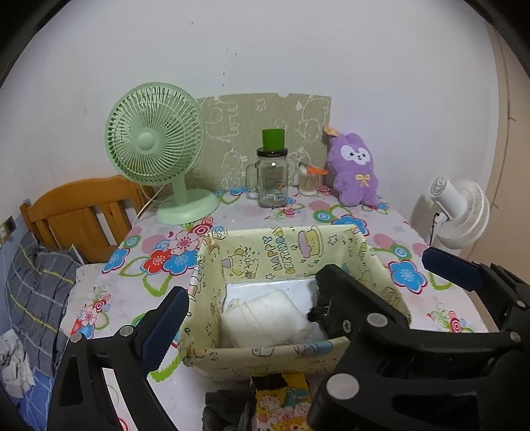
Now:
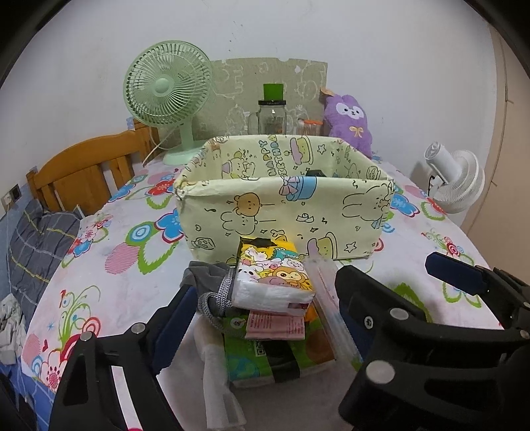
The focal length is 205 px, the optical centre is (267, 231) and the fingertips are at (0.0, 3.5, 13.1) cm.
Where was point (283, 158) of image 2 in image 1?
[289, 252]
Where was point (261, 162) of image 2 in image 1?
[265, 259]
